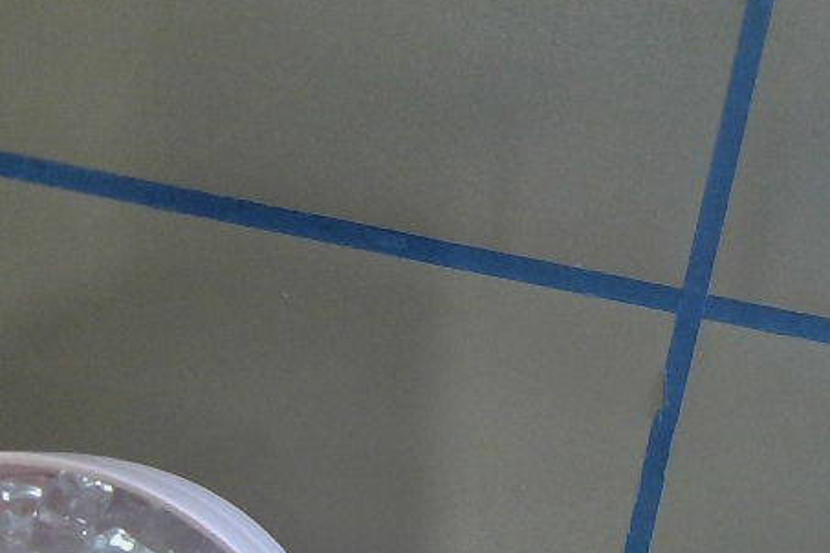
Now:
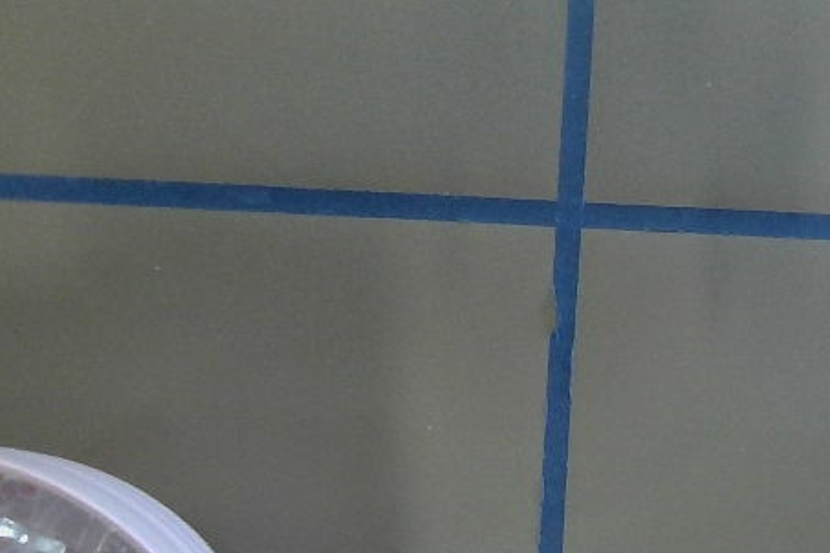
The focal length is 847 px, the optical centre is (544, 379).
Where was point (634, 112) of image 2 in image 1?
[771, 215]
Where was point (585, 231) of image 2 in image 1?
[704, 322]
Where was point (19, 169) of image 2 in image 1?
[166, 179]
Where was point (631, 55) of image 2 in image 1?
[776, 161]
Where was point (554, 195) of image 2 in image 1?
[680, 282]
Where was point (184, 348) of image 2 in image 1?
[298, 376]
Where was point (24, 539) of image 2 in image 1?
[130, 548]
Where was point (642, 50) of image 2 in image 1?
[788, 157]
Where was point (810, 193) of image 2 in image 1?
out of view
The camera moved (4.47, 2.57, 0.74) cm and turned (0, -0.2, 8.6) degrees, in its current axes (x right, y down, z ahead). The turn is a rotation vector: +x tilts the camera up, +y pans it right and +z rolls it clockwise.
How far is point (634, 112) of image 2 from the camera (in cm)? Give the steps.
In image 1: (771, 215)
Lens distortion: small
With the camera's turn undone = (771, 215) rotated by (0, 0.2, -8.6) degrees = (747, 183)
Disparity in x = 747 - 634 = 113 px
Pixels from centre = 747 - 544 = 203 px
Depth = (focal length * move right - pixels from centre * move ahead) / disparity = (847 * 4.47 - 203 * 0.74) / 113 = (3786.09 - 150.22) / 113 = 3635.87 / 113 = 32.2 cm
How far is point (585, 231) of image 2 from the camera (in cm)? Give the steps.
In image 1: (704, 322)
Lens distortion: small
With the camera's turn undone = (704, 322) rotated by (0, 0.2, -8.6) degrees = (697, 298)
Disparity in x = 697 - 585 = 112 px
Pixels from centre = 697 - 544 = 153 px
Depth = (focal length * move right - pixels from centre * move ahead) / disparity = (847 * 4.47 - 153 * 0.74) / 112 = (3786.09 - 113.22) / 112 = 3672.87 / 112 = 32.8 cm
